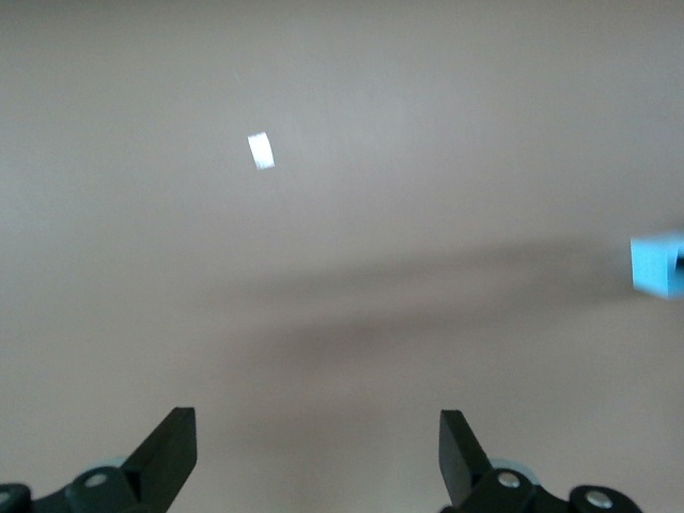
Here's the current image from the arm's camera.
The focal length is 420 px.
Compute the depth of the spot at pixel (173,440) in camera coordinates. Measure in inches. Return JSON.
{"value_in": 5.1}
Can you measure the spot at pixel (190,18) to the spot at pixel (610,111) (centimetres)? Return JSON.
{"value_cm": 53.9}
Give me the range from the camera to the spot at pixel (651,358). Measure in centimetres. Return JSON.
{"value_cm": 58.2}
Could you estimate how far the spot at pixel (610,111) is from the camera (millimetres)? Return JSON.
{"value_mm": 523}
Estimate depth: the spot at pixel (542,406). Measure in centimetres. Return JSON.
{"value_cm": 59.4}
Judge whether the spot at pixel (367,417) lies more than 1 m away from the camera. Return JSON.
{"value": false}
